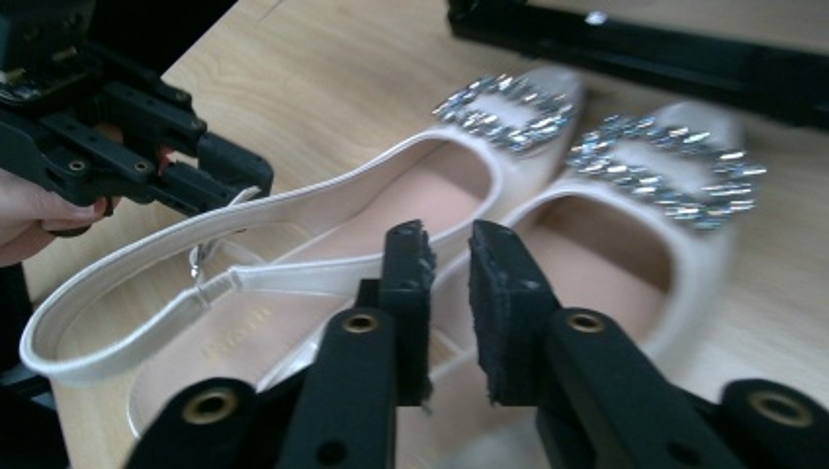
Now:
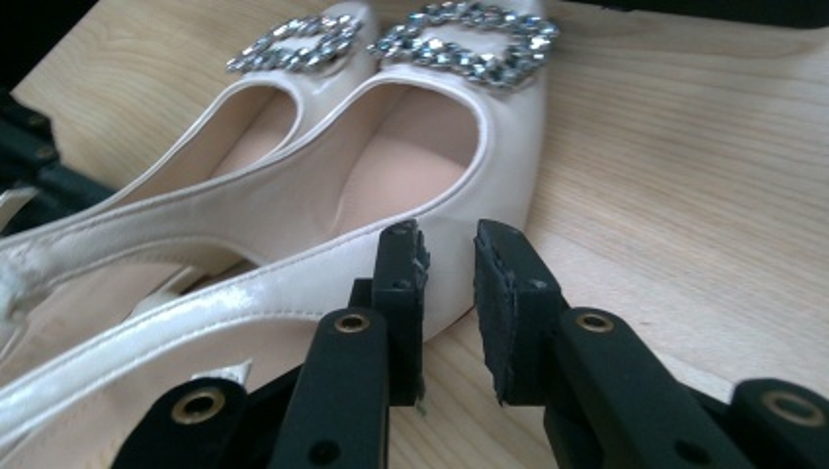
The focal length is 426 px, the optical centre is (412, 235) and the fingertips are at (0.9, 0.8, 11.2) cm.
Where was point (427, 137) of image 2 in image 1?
[604, 242]
